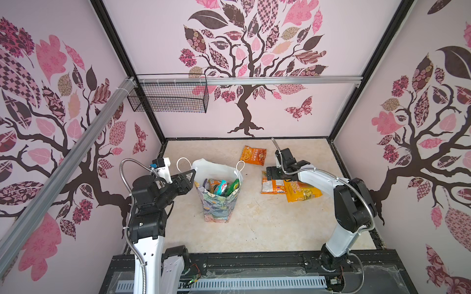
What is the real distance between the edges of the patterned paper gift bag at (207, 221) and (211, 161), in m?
0.292
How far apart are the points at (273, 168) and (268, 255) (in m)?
0.388
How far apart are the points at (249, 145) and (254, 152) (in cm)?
10.0
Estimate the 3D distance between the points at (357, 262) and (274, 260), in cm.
33.5
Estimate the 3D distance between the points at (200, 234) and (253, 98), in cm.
79.4
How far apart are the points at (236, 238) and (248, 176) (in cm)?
35.2
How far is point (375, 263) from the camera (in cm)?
76.6
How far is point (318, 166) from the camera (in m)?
1.091
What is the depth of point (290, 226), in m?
0.864
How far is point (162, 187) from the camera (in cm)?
57.7
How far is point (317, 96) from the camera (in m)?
1.060
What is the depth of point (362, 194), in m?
0.500
